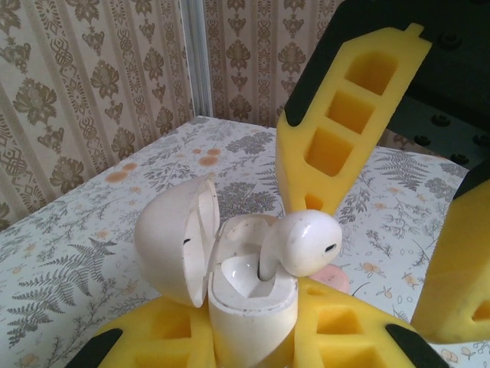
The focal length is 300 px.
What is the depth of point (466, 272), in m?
0.072
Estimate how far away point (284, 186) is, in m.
0.084
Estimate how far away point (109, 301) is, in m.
0.345
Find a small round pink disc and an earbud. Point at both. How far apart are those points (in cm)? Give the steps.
Small round pink disc: at (331, 275), depth ≈ 34.2 cm
Earbud: at (303, 241), depth ≈ 6.3 cm
Offset in the image plane ≈ 12.5 cm
Depth offset = 34.2 - 6.3 = 27.9 cm
Distance = sqrt(offset in the image plane^2 + depth offset^2) = sqrt(12.5^2 + 27.9^2) = 30.6 cm
